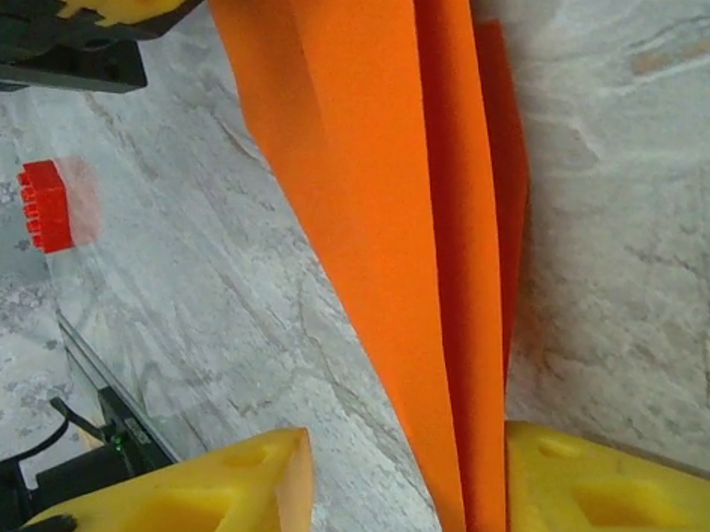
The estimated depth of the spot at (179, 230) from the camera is 9.5in.
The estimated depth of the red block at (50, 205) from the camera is 16.9in.
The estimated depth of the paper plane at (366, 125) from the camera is 4.2in.
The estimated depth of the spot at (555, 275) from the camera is 3.6in.
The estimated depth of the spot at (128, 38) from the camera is 5.1in.
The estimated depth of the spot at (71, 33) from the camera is 4.5in.
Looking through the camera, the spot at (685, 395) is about 3.1in away.
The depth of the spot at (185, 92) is 7.7in.
